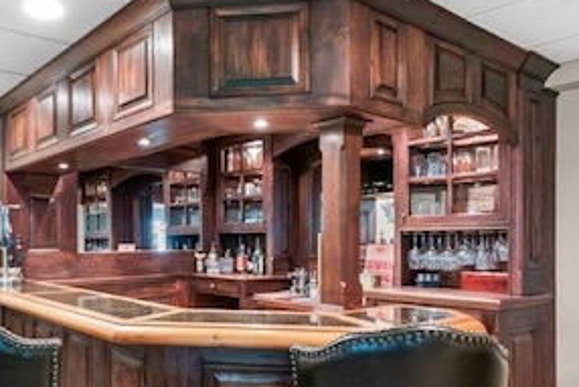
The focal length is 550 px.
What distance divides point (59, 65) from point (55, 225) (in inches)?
63.8

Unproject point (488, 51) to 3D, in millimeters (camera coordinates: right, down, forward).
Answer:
(991, -718, 3205)

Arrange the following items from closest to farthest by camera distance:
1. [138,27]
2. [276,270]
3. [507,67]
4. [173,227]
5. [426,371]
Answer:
1. [426,371]
2. [138,27]
3. [507,67]
4. [276,270]
5. [173,227]

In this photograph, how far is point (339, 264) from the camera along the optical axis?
8.41ft

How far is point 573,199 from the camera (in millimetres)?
3787

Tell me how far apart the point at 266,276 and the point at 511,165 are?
2055 millimetres

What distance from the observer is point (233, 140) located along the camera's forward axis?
5212mm

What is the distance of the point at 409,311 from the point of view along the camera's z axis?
103 inches

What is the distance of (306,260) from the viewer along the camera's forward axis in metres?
5.06

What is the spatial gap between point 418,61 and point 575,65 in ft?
4.80

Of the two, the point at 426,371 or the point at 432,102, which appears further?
the point at 432,102

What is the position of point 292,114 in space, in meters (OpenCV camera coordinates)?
(-0.01, -0.33, 2.45)

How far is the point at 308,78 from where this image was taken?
2356mm

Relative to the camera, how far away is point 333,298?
100 inches

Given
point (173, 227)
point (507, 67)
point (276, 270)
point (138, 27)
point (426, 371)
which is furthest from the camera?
point (173, 227)

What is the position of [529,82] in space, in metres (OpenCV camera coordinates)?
(1.35, -0.63, 3.63)

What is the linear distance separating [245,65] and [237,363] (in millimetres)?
1209

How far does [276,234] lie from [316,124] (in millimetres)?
2390

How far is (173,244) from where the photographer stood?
578cm

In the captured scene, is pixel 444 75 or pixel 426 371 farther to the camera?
pixel 444 75

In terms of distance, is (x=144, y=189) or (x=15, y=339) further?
(x=144, y=189)

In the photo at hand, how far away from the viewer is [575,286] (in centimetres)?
373

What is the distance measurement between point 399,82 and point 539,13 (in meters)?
0.83
